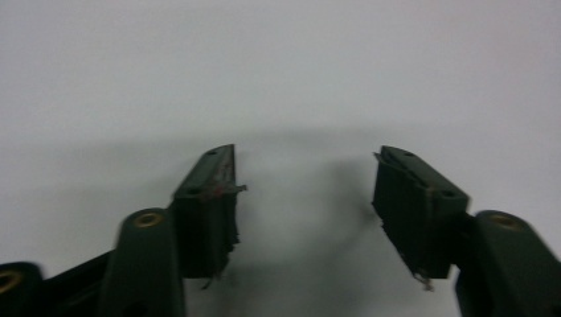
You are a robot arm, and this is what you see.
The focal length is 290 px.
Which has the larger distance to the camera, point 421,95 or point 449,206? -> point 421,95
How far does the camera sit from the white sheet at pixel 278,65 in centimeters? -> 14.3
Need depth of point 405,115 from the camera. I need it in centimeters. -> 13.8
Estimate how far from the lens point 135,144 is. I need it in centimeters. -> 11.8
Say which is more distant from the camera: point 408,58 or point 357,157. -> point 408,58
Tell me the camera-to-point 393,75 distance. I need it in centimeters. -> 14.8
